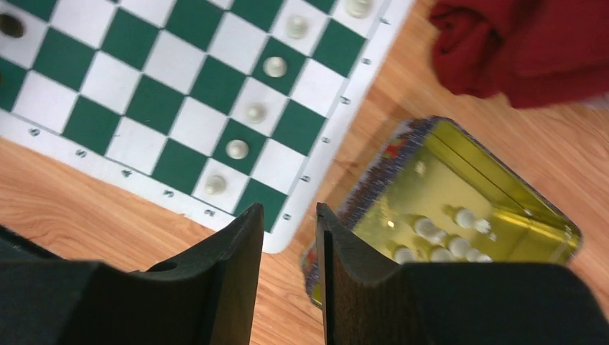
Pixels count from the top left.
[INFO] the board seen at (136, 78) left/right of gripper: Left.
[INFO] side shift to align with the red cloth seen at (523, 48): Right: 0.122 metres.
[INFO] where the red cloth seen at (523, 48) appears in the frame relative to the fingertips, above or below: Above.
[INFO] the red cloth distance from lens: 0.160 metres.
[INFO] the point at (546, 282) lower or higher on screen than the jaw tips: Lower.
